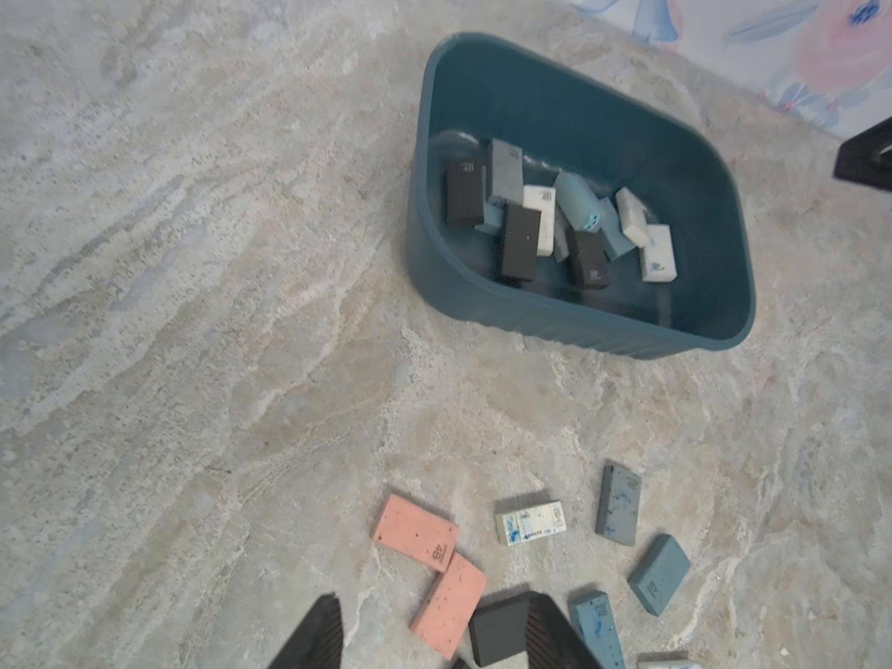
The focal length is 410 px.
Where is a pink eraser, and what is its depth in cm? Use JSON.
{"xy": [448, 617], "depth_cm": 21.9}
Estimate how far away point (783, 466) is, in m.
0.351
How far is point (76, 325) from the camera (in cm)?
20.1
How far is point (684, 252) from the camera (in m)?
0.335
